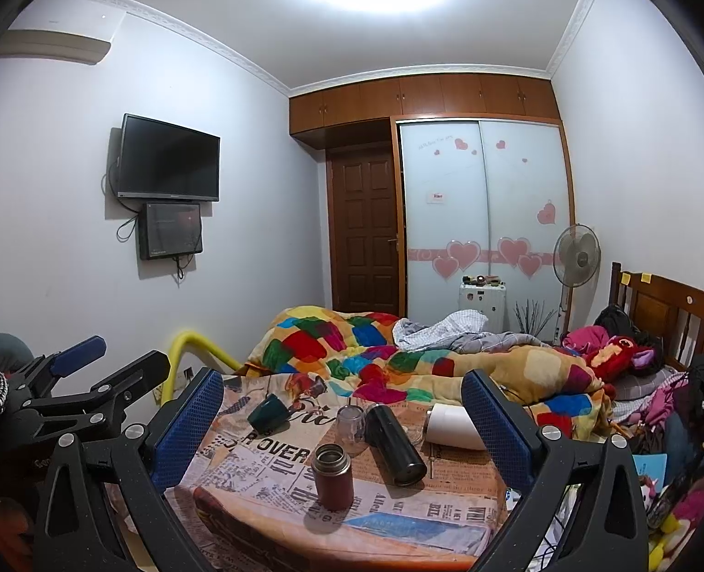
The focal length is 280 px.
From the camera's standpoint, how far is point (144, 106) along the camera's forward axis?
3.250 ft

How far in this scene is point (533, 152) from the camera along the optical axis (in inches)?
72.06

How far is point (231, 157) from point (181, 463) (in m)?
2.10

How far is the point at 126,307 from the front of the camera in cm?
106.3

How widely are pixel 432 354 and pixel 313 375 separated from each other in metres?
0.45

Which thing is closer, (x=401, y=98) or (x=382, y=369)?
(x=382, y=369)

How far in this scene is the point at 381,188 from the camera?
294.9 cm

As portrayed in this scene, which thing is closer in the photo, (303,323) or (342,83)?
(303,323)

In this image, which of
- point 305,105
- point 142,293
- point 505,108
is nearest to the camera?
point 142,293

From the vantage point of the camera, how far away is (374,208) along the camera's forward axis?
301.3 cm

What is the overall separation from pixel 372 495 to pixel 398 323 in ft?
3.29

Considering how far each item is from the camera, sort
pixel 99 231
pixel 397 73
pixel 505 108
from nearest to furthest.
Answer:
pixel 99 231 → pixel 505 108 → pixel 397 73

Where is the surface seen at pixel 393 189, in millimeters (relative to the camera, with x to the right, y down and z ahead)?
(450, -1036, 2902)

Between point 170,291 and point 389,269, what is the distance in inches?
88.02

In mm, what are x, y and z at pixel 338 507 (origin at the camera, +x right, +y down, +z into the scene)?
(-17, 356, 355)

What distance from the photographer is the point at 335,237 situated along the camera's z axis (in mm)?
3228

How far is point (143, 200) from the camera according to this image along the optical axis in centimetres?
111.4

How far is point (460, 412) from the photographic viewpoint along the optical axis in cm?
47.9

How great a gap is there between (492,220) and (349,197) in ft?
5.30

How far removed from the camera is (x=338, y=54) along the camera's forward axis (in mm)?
1769

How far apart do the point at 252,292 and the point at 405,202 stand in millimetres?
1454

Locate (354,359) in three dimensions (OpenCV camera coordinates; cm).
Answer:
(1.0, 30.1, 113.4)

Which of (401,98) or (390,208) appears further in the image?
(390,208)
